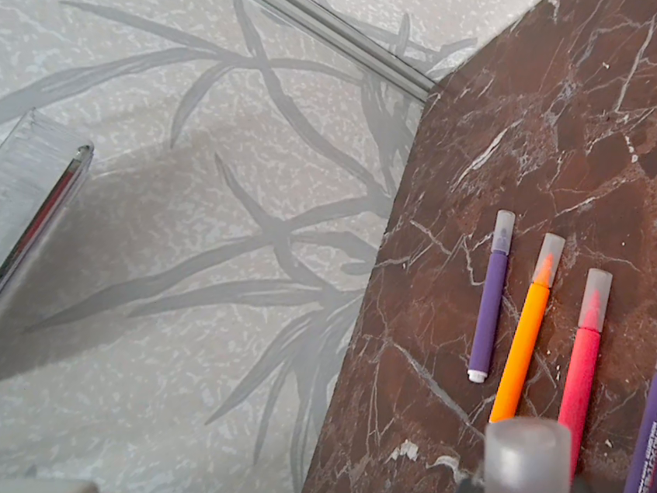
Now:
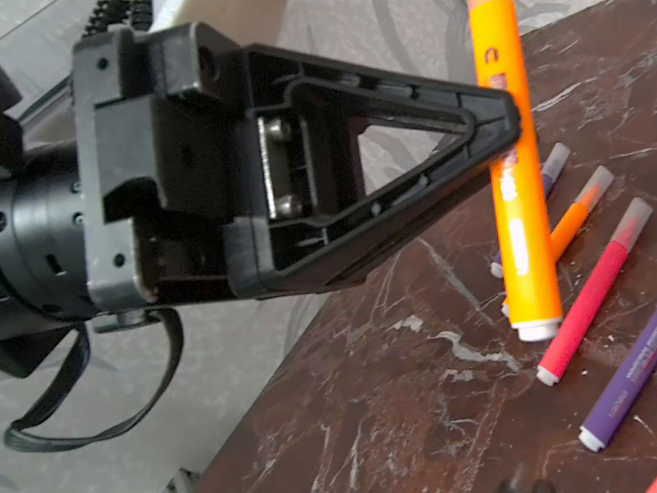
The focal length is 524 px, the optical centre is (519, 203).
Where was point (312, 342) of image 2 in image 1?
[318, 487]
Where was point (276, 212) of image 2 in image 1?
moved
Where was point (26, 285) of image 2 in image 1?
moved
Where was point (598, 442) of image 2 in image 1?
out of view
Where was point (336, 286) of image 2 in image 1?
moved
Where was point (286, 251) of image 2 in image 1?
moved
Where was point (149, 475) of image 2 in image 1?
out of view
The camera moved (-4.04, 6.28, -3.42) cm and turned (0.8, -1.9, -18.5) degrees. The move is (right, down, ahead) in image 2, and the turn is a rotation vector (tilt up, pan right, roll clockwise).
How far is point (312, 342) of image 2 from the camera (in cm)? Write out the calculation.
Same point in image 1: (318, 487)
Lens distortion: small, but non-square pixels can throw off triangulation
Estimated depth ≈ 60.2 cm
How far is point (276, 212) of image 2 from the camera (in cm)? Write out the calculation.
Same point in image 1: it moved, so can't triangulate
Estimated depth ≈ 14.8 cm
